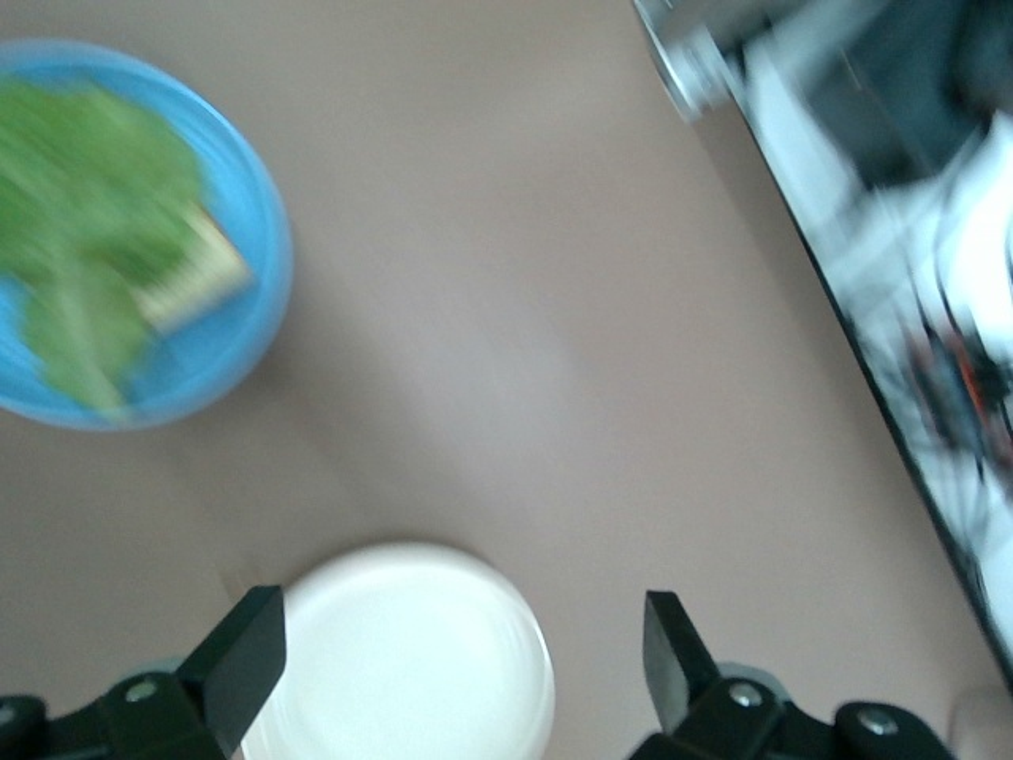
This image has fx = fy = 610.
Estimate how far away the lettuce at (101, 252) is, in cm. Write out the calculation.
Actual span ~ 17.4 cm
Endpoints: (101, 87), (101, 410)
Span in pixels = 410 - 87 = 323 px
Depth = focal length * actual span / span in pixels = 610 * 17.4 / 323 = 32.9 cm
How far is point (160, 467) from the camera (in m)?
0.376
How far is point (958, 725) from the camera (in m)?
0.540
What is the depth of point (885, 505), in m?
0.502
